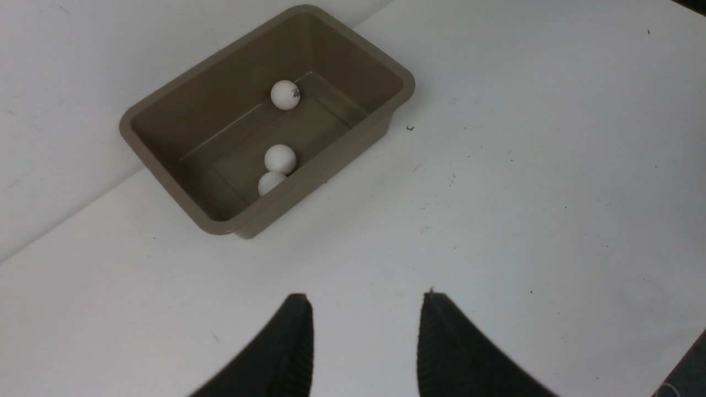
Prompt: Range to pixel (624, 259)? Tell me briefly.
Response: 55.3 centimetres from the camera.

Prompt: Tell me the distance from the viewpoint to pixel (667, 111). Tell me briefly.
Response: Maybe 65.8 centimetres.

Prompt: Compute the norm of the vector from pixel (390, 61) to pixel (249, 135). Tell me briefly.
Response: 21.5 centimetres or so.

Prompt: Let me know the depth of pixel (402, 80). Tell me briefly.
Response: Maybe 58.7 centimetres.

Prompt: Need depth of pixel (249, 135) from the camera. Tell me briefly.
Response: 67.8 centimetres, roughly.

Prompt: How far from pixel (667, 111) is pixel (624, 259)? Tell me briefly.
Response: ~24.0 centimetres

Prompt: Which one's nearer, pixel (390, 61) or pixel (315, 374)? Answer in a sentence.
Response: Pixel (315, 374) sits closer.

